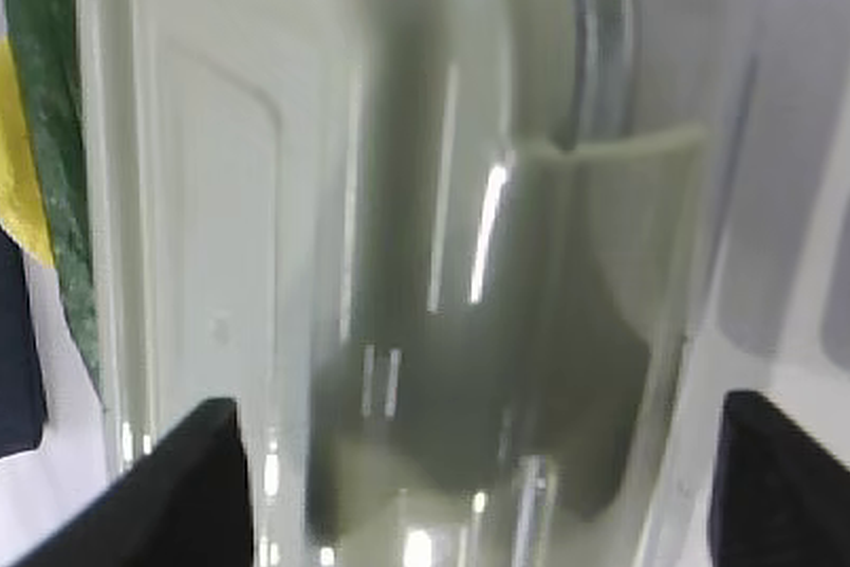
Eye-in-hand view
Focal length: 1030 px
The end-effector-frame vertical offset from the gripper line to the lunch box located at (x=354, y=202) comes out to 36 mm up.
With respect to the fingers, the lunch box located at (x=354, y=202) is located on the left.
